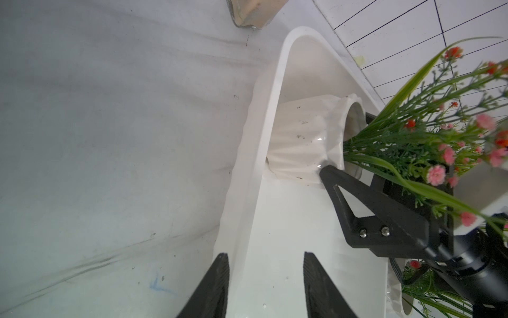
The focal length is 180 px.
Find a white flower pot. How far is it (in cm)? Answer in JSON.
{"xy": [314, 123], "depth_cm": 15.2}
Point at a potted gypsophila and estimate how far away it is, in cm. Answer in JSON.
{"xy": [429, 137], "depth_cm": 11.4}
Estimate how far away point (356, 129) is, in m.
0.17
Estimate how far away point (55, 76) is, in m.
0.11
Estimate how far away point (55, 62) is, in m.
0.11
